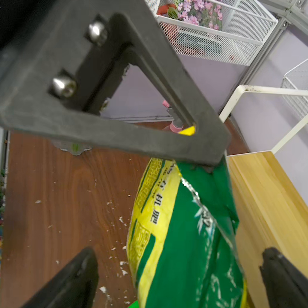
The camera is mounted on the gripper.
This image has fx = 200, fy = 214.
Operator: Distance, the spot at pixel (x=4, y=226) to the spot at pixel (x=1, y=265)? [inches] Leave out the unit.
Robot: 2.5
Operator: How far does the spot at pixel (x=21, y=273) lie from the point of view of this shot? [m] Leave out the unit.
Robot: 0.384
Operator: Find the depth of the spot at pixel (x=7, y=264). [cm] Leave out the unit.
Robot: 38.6
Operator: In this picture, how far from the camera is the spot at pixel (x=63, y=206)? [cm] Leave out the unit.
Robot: 45.9
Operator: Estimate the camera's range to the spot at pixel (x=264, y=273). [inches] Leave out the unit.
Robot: 3.5
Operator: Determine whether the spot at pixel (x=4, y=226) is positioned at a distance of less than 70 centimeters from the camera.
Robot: yes
